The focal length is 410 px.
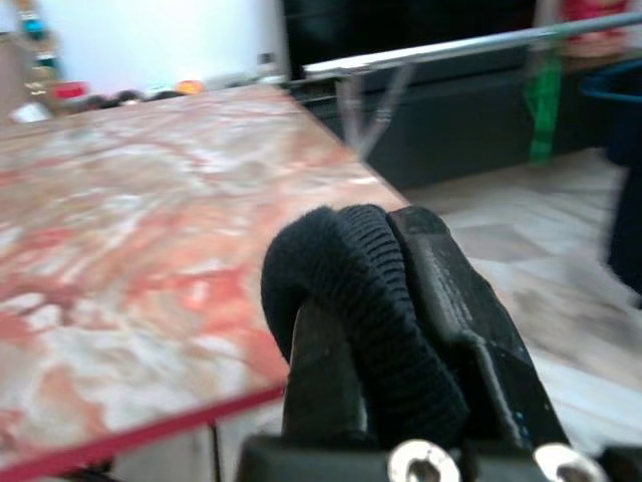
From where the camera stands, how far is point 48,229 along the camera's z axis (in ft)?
1.38

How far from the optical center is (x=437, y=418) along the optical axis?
7.3 cm

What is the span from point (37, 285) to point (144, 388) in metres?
0.17

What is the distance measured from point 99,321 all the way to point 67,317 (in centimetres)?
2.8

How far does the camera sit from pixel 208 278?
12.74 inches

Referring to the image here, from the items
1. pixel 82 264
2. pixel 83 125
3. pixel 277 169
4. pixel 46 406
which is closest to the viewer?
pixel 46 406

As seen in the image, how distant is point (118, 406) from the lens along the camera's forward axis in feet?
0.75

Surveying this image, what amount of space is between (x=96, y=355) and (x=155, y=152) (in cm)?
44.4

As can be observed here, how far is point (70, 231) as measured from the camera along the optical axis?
0.41 metres

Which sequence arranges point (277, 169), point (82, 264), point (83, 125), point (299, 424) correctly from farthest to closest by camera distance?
point (83, 125) → point (277, 169) → point (82, 264) → point (299, 424)

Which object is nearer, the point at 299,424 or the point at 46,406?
the point at 299,424

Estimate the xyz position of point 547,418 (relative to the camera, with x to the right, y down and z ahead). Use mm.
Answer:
(41, 33, 72)

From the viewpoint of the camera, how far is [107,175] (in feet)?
1.84

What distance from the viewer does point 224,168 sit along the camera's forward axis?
0.54m

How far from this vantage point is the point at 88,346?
269 mm

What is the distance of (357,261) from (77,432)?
226 millimetres

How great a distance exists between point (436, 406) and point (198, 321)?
0.24 meters

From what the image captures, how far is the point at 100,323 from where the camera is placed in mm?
288

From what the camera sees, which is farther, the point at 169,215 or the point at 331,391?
the point at 169,215

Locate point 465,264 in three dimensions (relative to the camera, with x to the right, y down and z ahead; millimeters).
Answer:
(27, 6, 76)

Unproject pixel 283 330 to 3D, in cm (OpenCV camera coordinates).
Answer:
(-0.8, 2.0, 8.5)

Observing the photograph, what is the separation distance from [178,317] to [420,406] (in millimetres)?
247

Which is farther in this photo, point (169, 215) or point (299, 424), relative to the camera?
point (169, 215)
